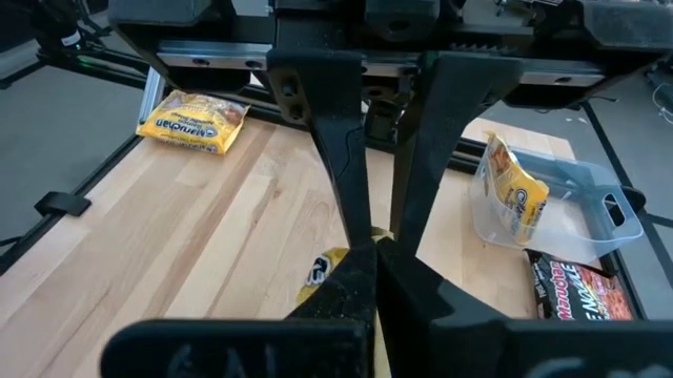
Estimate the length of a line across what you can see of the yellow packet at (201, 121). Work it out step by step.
True size ≈ 13.7 cm
Edges: (152, 111), (238, 130)
Size in pixels = sqrt((238 - 152)^2 + (130 - 111)^2) = 88 px
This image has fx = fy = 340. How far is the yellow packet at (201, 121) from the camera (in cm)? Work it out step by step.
Distance = focal length * true size / size in pixels = 340 * 13.7 / 88 = 52.9 cm
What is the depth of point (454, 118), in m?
0.114
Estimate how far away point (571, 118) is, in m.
2.472
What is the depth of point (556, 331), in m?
0.034
